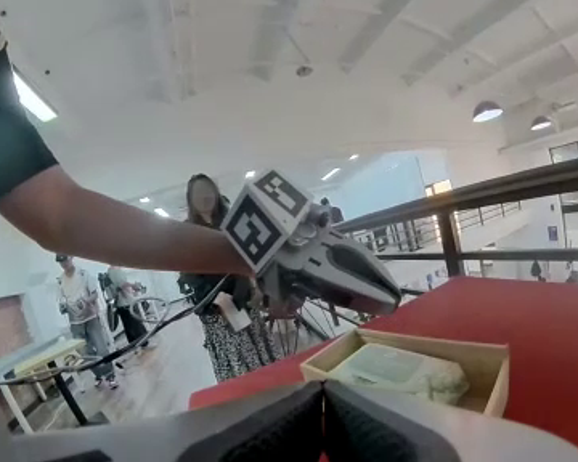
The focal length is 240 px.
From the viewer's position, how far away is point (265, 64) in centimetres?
336.9

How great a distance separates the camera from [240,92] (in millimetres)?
3668

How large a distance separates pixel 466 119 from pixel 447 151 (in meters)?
1.221

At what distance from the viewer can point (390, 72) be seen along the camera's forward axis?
4129 mm

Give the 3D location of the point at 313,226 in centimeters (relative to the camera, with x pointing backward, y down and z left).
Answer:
(-26.1, -0.5, -2.7)

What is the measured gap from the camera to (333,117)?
4085mm

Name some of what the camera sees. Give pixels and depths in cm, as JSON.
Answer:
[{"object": "packet", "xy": [403, 372], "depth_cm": 21.9}]

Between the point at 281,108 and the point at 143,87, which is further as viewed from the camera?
the point at 281,108

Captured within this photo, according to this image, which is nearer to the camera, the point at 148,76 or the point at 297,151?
the point at 148,76

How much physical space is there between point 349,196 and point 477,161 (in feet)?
11.394

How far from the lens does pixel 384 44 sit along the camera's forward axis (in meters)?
3.283

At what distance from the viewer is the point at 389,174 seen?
5335 mm

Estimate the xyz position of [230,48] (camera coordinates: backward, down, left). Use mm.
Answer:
(-2915, -2454, 837)

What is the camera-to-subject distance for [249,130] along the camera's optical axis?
3737mm

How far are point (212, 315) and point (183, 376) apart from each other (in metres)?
1.445

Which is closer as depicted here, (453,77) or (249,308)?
(249,308)

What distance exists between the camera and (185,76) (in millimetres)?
2980

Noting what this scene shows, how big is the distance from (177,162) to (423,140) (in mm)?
4648
